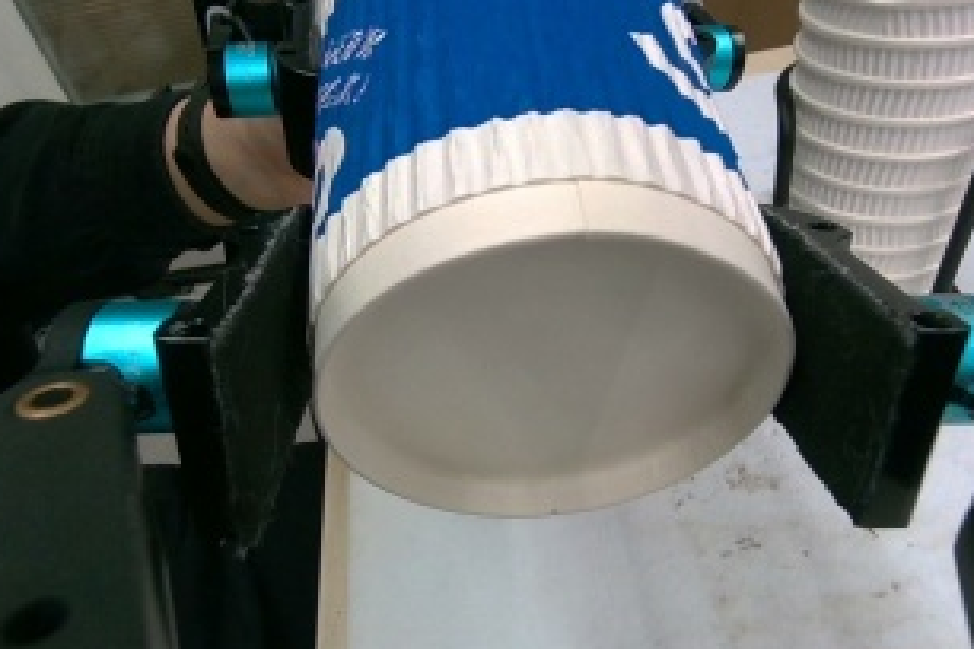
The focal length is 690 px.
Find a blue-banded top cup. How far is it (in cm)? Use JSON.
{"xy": [552, 316], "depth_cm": 8.0}
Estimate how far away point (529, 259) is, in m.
0.07
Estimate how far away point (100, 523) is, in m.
0.06
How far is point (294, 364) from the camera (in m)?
0.10
